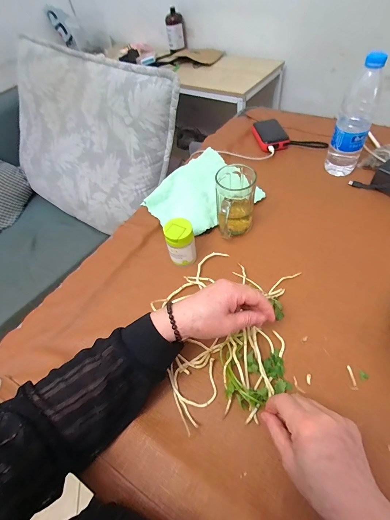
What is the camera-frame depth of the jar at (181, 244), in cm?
48.7
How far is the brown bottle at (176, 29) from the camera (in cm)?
116.4
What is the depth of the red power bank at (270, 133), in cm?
71.3
